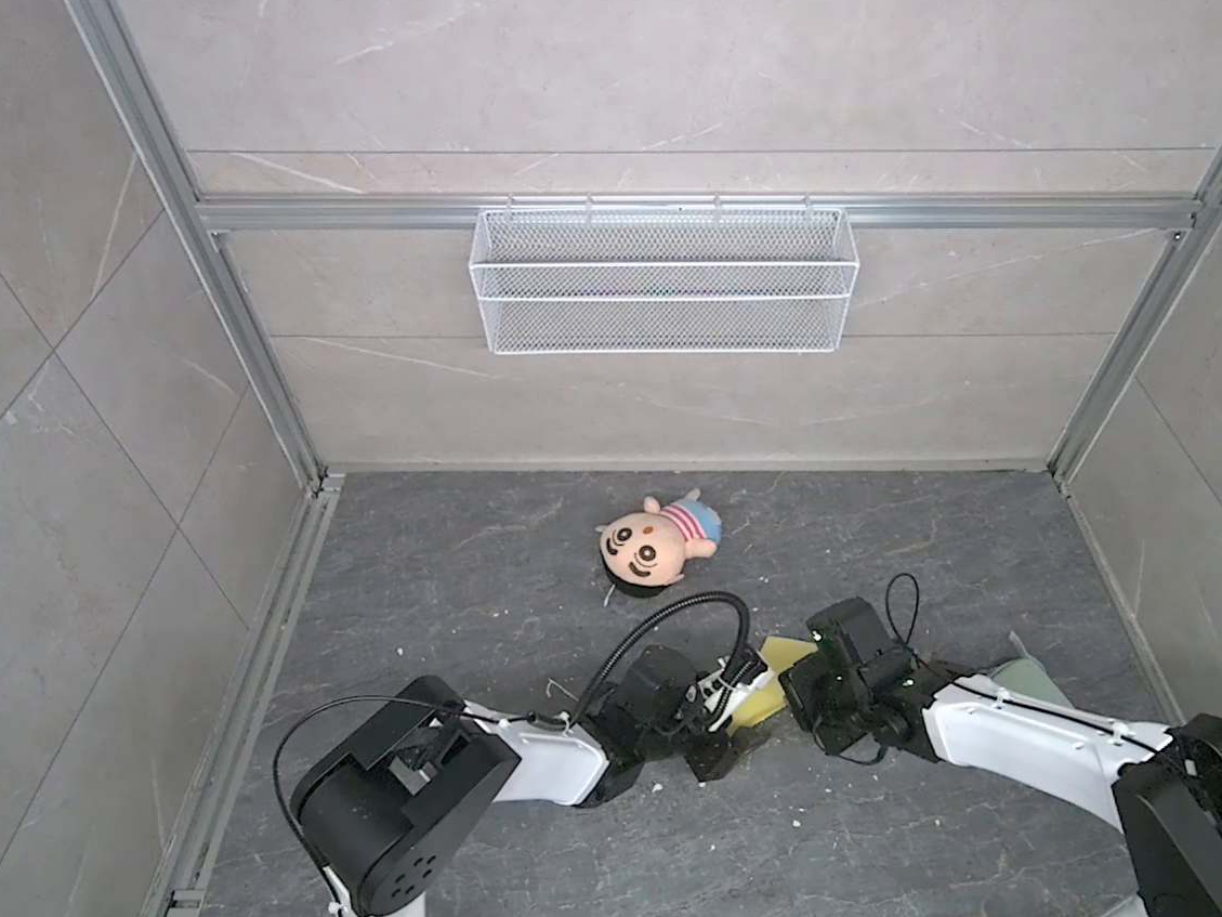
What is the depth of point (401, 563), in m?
1.12
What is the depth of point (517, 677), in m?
1.00
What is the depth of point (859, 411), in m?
1.20
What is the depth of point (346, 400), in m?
1.18
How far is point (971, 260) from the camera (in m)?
1.01
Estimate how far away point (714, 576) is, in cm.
110.8
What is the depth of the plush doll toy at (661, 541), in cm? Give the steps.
Edges: (604, 572), (718, 510)
Physical span ~ 18.3 cm
Span in the image = sqrt((718 - 604)**2 + (572 - 510)**2) = 130 px
Focal length ~ 790 px
Depth = focal length * physical span / span in the image = 790 * 18.3 / 130 = 111.2 cm
